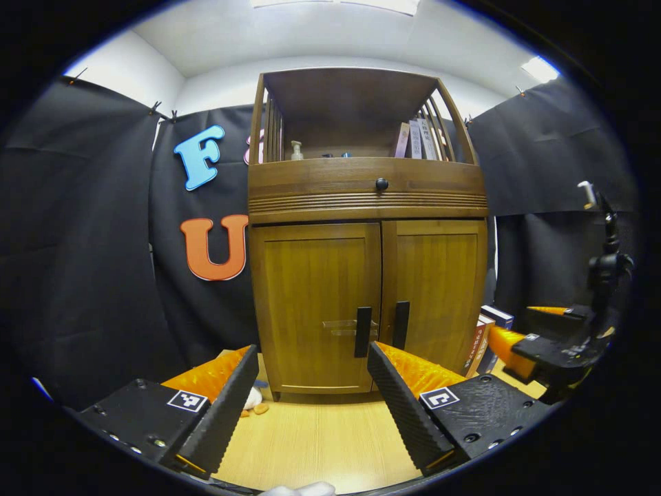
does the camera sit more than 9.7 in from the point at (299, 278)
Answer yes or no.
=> Yes.
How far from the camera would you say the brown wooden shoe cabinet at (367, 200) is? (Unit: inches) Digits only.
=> 16.8
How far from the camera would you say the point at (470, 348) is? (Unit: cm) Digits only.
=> 44.0
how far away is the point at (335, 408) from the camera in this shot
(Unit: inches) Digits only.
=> 18.9
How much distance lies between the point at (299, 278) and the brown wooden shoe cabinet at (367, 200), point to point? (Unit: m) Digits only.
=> 0.225
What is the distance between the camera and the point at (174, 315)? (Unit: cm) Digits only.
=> 76.4
